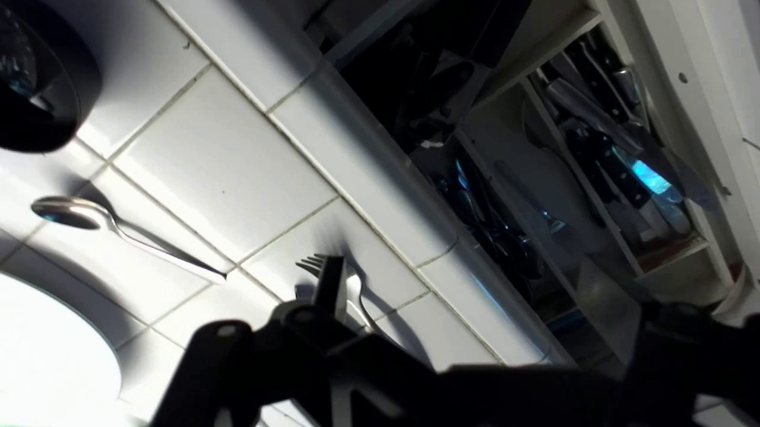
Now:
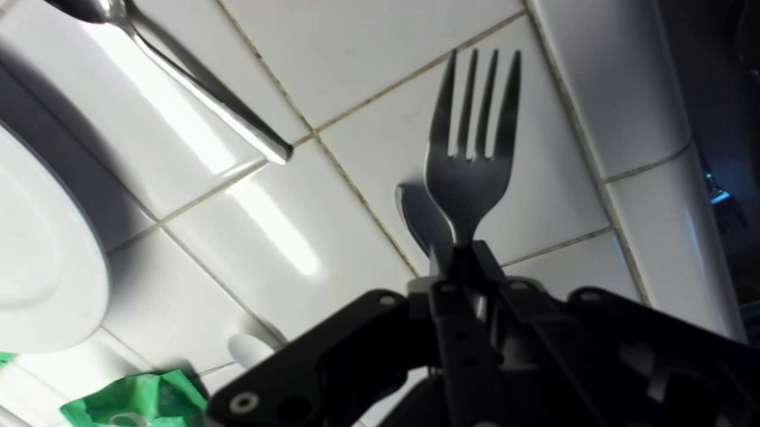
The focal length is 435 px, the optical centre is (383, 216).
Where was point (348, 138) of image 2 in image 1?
[258, 265]
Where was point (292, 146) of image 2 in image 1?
[225, 273]
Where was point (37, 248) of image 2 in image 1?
[70, 356]
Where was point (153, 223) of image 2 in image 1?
[145, 327]
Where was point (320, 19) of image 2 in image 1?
[227, 211]
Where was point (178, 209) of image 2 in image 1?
[161, 316]
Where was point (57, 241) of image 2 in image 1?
[84, 350]
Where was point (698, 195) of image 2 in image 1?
[472, 266]
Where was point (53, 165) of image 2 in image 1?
[75, 304]
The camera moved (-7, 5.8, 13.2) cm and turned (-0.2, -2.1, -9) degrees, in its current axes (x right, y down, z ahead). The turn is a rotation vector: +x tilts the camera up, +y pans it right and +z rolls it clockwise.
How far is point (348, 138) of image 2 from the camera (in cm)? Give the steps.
Same point in image 1: (258, 265)
Lens distortion: small
Corrected for the turn = (258, 265) rotated by (0.2, 2.1, 9) degrees = (269, 244)
Disparity in y = 244 − 138 = 106 px
Pixels from centre = 244 − 216 = 28 px
Depth = (focal length × move down − pixels from centre × move ahead) / disparity = (435 × 5.8 − 28 × 13.2) / 106 = (2523 − 369.6) / 106 = 2153.4 / 106 = 20.3 cm
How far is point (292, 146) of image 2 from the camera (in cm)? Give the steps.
Same point in image 1: (225, 273)
Lens distortion: small
Corrected for the turn = (225, 273) rotated by (0.2, 2.1, 9) degrees = (236, 247)
Disparity in y = 247 − 146 = 101 px
Pixels from centre = 247 − 216 = 31 px
Depth = (focal length × move down − pixels from centre × move ahead) / disparity = (435 × 5.8 − 31 × 13.2) / 101 = (2523 − 409.2) / 101 = 2113.8 / 101 = 20.9 cm
